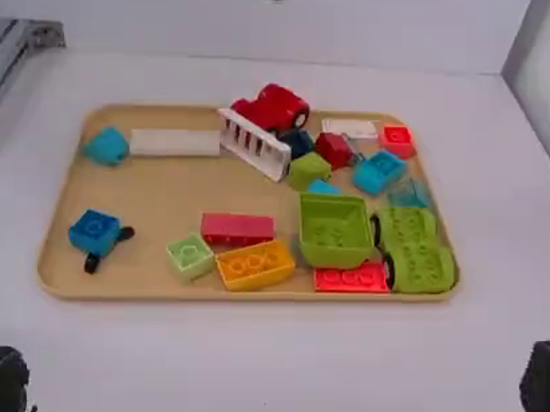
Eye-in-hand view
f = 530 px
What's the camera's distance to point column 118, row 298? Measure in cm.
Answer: 44.6
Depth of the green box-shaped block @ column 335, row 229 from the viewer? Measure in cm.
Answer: 49.0
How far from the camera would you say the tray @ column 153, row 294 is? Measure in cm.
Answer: 44.6
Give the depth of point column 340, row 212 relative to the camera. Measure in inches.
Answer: 19.5
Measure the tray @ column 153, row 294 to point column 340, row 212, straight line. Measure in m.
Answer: 0.185
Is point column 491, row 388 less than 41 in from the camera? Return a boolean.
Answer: True
